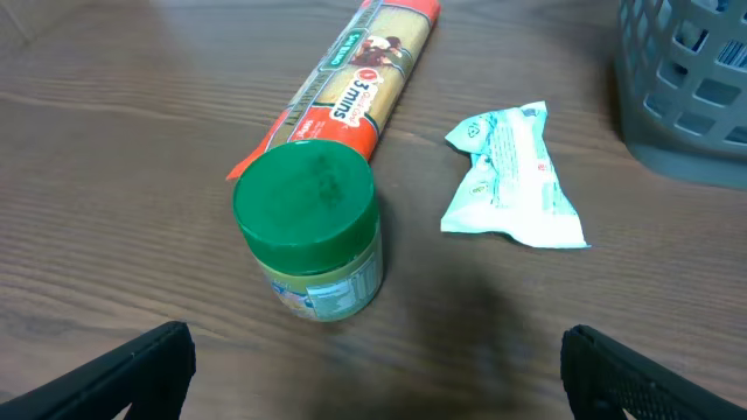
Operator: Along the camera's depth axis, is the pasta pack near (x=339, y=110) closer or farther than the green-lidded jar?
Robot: Farther
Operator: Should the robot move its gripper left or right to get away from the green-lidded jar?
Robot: Right
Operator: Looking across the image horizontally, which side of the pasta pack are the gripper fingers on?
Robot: Right
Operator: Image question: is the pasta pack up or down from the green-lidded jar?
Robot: Up
